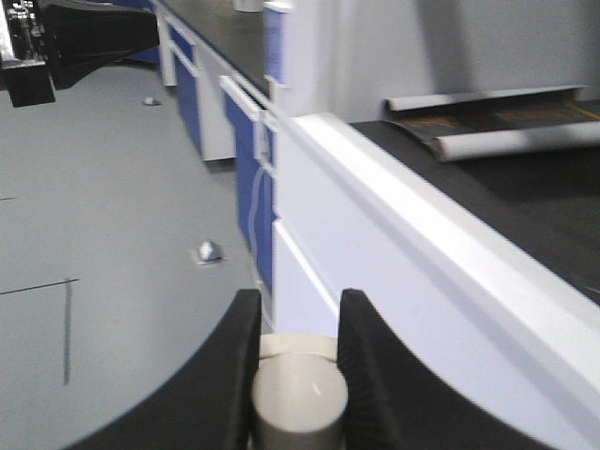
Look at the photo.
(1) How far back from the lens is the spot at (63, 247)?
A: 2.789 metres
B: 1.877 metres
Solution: B
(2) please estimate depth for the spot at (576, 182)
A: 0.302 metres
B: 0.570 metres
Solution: B
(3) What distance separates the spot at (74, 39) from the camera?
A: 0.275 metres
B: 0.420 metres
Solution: A
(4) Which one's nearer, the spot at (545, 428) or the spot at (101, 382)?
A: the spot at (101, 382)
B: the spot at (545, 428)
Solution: B
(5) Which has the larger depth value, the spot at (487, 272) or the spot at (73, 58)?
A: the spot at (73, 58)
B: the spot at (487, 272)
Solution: B
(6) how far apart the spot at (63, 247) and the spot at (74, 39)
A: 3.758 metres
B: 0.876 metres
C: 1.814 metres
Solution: C
